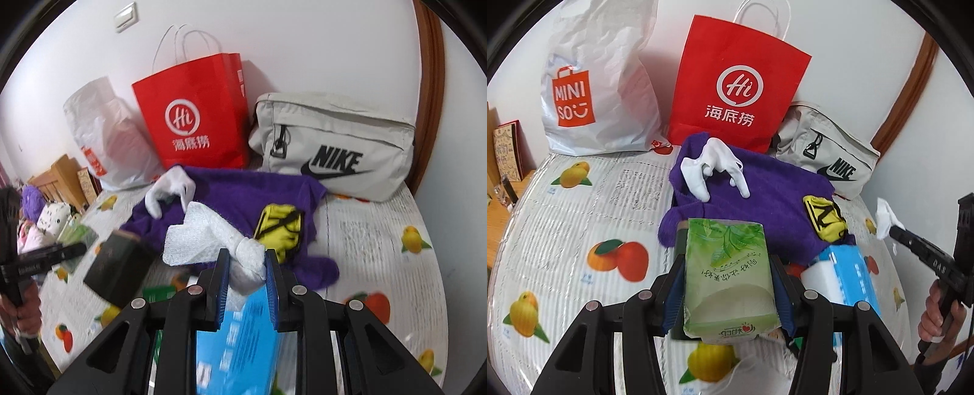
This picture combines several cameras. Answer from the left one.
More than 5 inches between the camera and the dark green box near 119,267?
yes
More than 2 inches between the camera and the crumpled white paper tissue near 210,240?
yes
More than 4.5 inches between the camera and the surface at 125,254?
yes
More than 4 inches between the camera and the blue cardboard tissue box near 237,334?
yes
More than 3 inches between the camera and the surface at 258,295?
yes
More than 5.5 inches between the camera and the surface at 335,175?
yes
